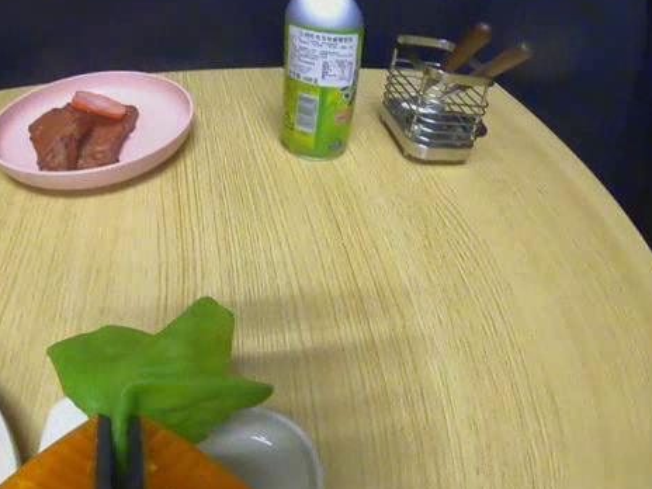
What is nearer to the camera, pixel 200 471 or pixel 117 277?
pixel 200 471

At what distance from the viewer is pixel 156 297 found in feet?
0.917

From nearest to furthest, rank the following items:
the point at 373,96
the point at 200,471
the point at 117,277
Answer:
1. the point at 200,471
2. the point at 117,277
3. the point at 373,96

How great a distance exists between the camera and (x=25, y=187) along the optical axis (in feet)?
1.108

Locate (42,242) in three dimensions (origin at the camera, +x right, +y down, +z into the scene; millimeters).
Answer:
(-207, -1, 294)

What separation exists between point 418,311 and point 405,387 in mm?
62

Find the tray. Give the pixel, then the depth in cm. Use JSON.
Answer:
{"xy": [271, 447], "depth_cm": 20.5}

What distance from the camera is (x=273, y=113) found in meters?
0.466

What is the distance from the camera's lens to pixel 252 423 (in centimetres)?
20.6

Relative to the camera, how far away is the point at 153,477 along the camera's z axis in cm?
9.9

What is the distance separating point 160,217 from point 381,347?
194 mm

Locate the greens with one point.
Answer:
(158, 370)

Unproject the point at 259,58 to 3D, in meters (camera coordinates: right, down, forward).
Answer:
(-0.073, -0.294, 0.595)

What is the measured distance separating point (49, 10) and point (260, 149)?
40.1cm

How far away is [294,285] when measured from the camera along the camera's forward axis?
1.004 ft

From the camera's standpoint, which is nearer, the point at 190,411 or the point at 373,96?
the point at 190,411

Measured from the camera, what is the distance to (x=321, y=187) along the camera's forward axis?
38.3 cm

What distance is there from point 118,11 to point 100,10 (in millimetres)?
26

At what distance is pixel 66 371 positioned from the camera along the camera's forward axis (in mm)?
144
